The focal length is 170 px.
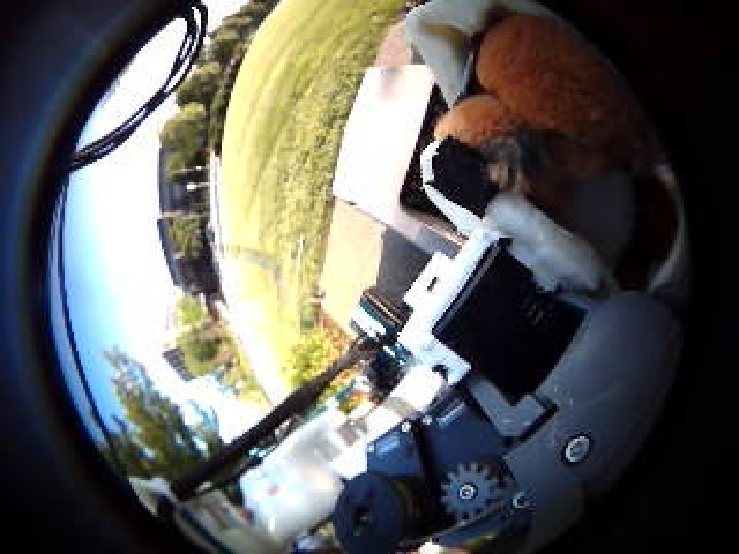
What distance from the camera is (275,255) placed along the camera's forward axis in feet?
9.692

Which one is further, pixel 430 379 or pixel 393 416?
pixel 430 379

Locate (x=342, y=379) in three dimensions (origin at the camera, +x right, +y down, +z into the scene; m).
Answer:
(-0.280, 1.226, 1.790)

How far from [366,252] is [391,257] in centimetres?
26.1

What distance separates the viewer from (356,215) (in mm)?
1418

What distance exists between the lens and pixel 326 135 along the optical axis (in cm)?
135.2

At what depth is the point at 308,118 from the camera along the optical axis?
145.4cm

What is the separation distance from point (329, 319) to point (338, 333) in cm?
21.9

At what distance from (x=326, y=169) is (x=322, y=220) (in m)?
0.510

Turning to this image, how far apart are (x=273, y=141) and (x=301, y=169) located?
46.56 inches

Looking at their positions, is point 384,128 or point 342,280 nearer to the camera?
point 384,128

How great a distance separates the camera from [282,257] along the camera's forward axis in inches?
107.27

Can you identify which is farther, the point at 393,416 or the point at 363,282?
the point at 363,282

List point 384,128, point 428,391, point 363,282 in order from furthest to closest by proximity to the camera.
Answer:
point 363,282 > point 384,128 > point 428,391

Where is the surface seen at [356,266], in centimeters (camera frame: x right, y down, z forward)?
(-9.8, -5.2, 159.4)

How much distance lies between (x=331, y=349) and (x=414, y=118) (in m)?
2.278

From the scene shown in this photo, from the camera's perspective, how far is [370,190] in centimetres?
62.1

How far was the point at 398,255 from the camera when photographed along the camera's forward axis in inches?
49.62

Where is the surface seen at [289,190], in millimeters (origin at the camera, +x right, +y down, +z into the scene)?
(-1018, -1076, 2050)

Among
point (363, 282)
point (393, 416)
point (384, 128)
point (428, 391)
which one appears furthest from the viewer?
point (363, 282)

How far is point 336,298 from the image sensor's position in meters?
1.972

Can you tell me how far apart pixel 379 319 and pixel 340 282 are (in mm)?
1365

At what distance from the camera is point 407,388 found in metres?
0.370
